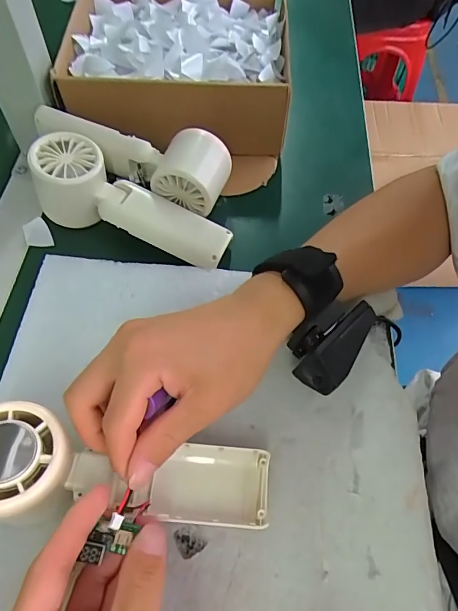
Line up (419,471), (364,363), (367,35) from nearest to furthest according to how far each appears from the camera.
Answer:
(419,471) < (364,363) < (367,35)

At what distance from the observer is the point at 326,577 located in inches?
9.13

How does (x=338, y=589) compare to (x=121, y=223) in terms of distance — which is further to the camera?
(x=121, y=223)

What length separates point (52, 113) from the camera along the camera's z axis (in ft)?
1.20

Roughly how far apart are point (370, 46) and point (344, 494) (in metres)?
1.44

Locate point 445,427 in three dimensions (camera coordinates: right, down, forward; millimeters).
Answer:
(168, 95, 318)

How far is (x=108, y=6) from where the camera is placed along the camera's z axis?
1.493 ft

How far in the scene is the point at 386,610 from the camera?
22.4 cm

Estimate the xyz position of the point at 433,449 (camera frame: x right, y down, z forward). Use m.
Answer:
(0.157, 0.110, 0.314)

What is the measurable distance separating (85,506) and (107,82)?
32.1 centimetres

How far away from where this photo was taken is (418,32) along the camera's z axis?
128.6 cm

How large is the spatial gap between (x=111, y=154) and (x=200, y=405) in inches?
9.91

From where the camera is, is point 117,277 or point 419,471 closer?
point 419,471

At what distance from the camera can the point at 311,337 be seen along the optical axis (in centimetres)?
27.3

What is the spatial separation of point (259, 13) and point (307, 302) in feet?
1.29

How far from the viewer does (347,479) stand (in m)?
0.26

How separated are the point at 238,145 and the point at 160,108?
0.258ft

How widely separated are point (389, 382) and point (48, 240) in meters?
0.29

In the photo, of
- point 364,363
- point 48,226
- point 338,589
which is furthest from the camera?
point 48,226

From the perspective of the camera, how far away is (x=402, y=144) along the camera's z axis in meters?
1.26

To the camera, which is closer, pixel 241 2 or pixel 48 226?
pixel 48 226

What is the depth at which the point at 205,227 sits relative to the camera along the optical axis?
1.149 ft

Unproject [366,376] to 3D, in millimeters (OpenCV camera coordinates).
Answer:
(99, 51, 298)
